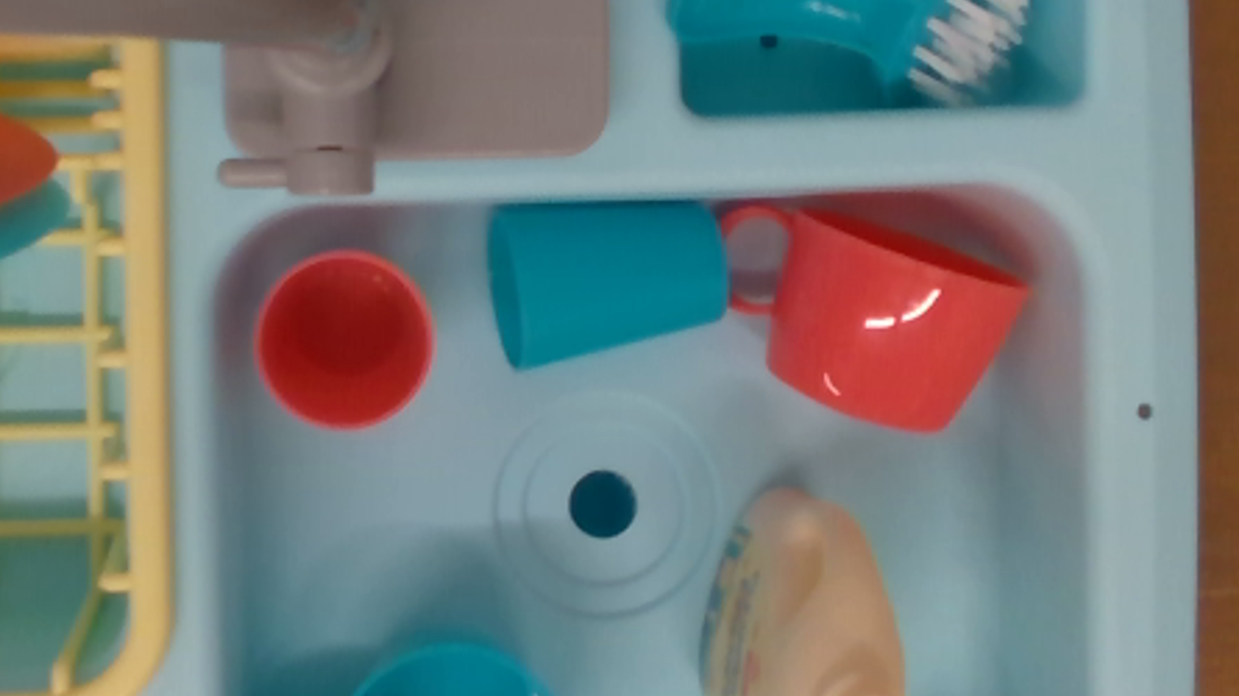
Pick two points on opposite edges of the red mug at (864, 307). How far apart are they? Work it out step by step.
Real span ≈ 4.4 cm
Edges: (831, 407), (889, 233)
Span in pixels = √((889 − 831)² + (407 − 233)²) = 183 px
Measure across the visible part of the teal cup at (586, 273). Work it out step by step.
Real span ≈ 5.7 cm
Edges: (492, 292), (721, 246)
Span in pixels = √((721 − 492)² + (292 − 246)²) = 234 px
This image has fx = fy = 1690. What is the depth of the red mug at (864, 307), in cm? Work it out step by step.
Depth = focal length × real span ÷ span in pixels = 1690 × 4.4 ÷ 183 = 40.6 cm
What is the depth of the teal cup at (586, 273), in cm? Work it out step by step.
Depth = focal length × real span ÷ span in pixels = 1690 × 5.7 ÷ 234 = 41.2 cm
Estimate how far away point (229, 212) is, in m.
0.376
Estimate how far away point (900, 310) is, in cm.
39.6
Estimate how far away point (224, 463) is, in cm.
39.1
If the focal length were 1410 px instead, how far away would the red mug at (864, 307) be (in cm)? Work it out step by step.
Depth = focal length × real span ÷ span in pixels = 1410 × 4.4 ÷ 183 = 33.9 cm
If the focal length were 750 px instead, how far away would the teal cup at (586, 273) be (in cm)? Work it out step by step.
Depth = focal length × real span ÷ span in pixels = 750 × 5.7 ÷ 234 = 18.3 cm
